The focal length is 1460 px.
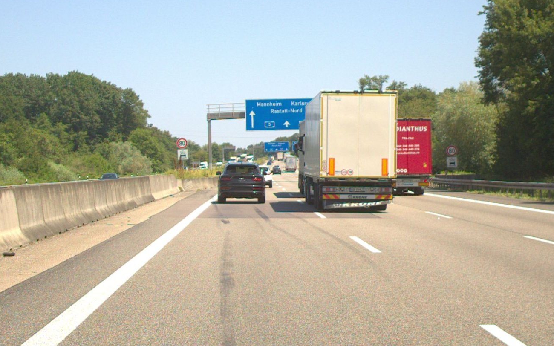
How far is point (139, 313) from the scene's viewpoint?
15.1 metres

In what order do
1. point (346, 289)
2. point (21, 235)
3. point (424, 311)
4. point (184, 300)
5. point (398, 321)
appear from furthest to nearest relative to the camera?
point (21, 235) → point (346, 289) → point (184, 300) → point (424, 311) → point (398, 321)

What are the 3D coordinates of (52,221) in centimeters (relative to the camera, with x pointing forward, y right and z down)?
(3154, -487, 105)

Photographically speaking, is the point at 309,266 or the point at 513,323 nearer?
the point at 513,323

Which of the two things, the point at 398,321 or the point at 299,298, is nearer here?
the point at 398,321

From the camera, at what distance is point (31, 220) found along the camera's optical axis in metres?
29.0

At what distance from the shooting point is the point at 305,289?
59.3ft

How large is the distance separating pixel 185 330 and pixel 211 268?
7.89 metres

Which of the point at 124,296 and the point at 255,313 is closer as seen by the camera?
the point at 255,313

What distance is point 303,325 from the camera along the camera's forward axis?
14.1 metres

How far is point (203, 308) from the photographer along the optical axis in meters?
15.6

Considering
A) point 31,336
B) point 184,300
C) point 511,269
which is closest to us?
point 31,336

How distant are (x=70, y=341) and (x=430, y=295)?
587cm

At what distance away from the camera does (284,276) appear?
20076 millimetres

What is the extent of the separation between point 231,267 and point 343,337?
28.4 feet

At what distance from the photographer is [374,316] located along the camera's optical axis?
1482 cm

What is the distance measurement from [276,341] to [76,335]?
5.94 feet

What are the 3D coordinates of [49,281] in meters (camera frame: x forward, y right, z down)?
(19.03, -2.97, 1.41)

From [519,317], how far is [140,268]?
778cm

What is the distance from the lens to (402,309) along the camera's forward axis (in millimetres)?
15418

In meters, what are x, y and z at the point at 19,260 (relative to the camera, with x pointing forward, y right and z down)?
(23.67, -4.18, 1.42)

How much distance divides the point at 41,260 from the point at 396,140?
984 inches

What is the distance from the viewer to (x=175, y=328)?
539 inches
